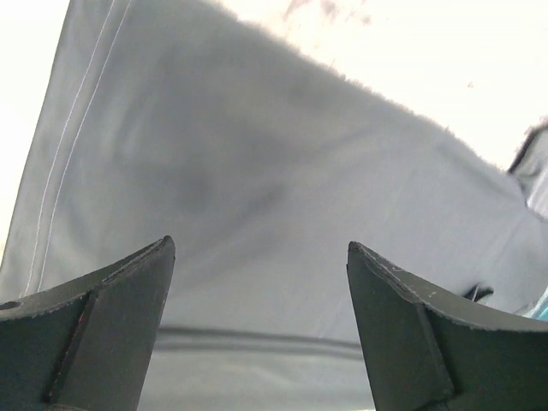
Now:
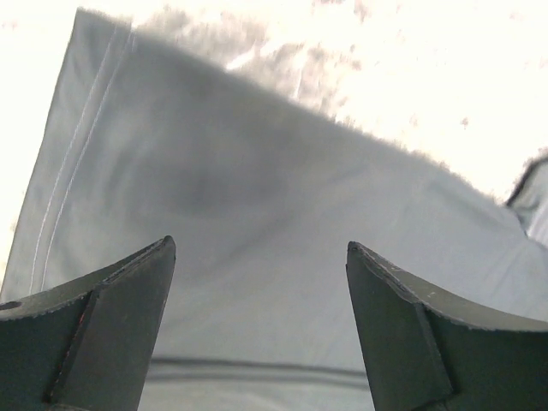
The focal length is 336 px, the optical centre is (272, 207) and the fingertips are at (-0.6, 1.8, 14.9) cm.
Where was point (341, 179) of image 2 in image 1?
[348, 141]
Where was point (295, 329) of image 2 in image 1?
[302, 299]
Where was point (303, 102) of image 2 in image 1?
[313, 58]
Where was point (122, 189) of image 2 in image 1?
[128, 145]
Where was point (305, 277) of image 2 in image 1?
[310, 246]
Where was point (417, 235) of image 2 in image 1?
[422, 201]
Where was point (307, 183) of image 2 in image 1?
[314, 146]
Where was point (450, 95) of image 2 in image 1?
[455, 56]
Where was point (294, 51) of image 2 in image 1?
[307, 2]
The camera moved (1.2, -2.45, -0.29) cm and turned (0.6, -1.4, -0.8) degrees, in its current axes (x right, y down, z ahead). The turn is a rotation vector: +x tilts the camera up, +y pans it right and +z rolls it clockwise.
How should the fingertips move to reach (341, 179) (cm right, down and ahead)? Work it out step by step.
Same point in image 1: (348, 141)
Lens distortion: small
Corrected for the turn = (348, 141) rotated by (-0.6, 1.4, 0.8) degrees = (357, 145)
Parallax in y = 145 - 179 = -34 px
Pixels from centre = 145 - 207 = -62 px
Depth = (focal length * move down - pixels from centre * move ahead) / parallax = (336 * (-2.45) - (-62) * (-0.29)) / (-34) = (-823.2 - 17.98) / (-34) = -841.18 / (-34) = 24.7 cm
Right of the camera = (x - centre x) * depth / focal length = (341 - 272) * 24.7 / 336 = 5.1 cm
Down from the camera = (y - centre y) * depth / focal length = (179 - 207) * 24.7 / 336 = -2.1 cm
Offset = (right, down, depth) - fingertips = (5.1, -2.1, 24.7) - (-0.6, 1.8, 14.9) = (5.7, -3.9, 9.8) cm
Between the fingers? no
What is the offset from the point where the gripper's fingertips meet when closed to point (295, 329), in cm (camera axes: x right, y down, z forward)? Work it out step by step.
Same point in image 1: (302, 299)
Lens distortion: small
Corrected for the turn = (302, 299) rotated by (-0.6, 1.4, 0.8) degrees = (309, 303)
Parallax in y = 303 - 329 = -26 px
Pixels from centre = 303 - 207 = 96 px
Depth = (focal length * move down - pixels from centre * move ahead) / parallax = (336 * (-2.45) - 96 * (-0.29)) / (-26) = (-823.2 - (-27.84)) / (-26) = -795.36 / (-26) = 30.6 cm
Right of the camera = (x - centre x) * depth / focal length = (295 - 272) * 30.6 / 336 = 2.1 cm
Down from the camera = (y - centre y) * depth / focal length = (329 - 207) * 30.6 / 336 = 11.1 cm
Offset = (right, down, depth) - fingertips = (2.1, 11.1, 30.6) - (-0.6, 1.8, 14.9) = (2.7, 9.3, 15.7) cm
Between the fingers? no
